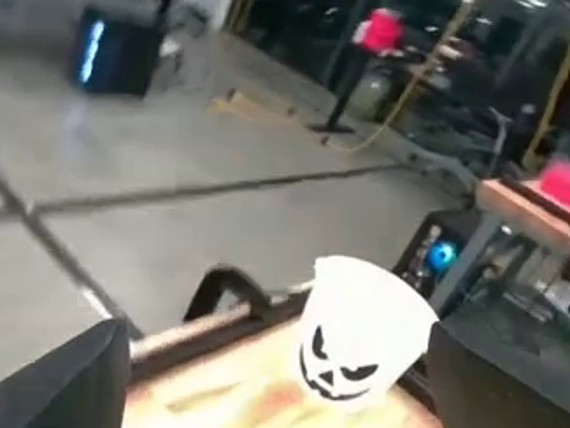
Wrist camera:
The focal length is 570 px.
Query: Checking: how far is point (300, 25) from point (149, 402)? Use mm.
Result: ~5387 millimetres
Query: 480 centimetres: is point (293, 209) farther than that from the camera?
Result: No
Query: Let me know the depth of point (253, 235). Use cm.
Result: ~281 centimetres
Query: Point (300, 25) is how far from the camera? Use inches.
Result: ~217 inches
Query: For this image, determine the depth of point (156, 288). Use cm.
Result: ~211 centimetres
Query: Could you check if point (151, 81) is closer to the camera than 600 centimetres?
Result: Yes
